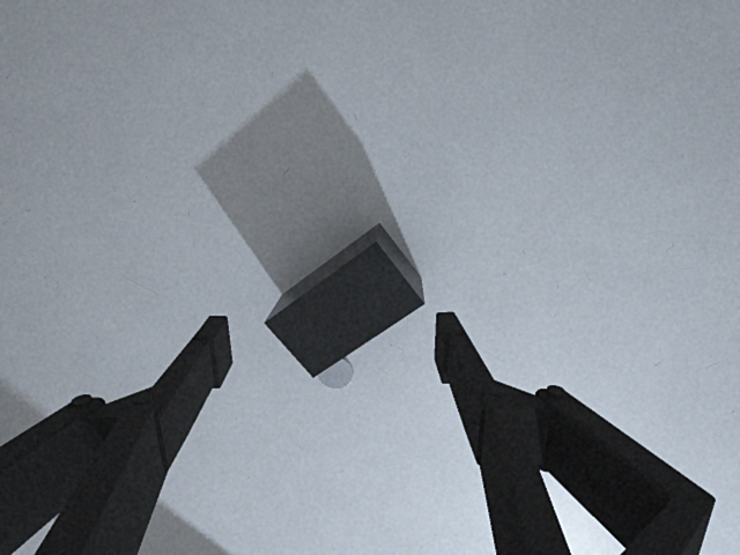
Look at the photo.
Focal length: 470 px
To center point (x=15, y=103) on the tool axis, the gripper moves 6.4 in to the left and 3.3 in up.
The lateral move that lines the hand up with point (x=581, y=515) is 6.0 in to the right.
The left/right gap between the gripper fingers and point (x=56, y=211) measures 6.0 in to the left.
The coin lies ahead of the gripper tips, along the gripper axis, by 3.2 in.
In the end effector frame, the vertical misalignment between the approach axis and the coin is 2.6 in down.
